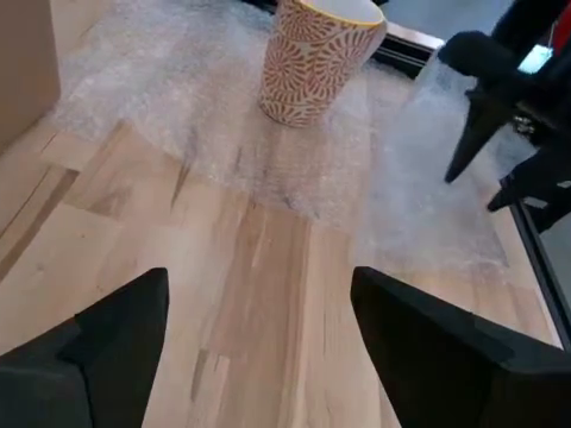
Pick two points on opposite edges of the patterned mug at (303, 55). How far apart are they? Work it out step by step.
True size ≈ 7.9 cm
Edges: (267, 45), (355, 70)
Size in the image = √((355 - 267)² + (70 - 45)²) = 91 px
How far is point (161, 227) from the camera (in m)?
0.261
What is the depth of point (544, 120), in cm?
31.2
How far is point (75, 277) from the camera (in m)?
0.225
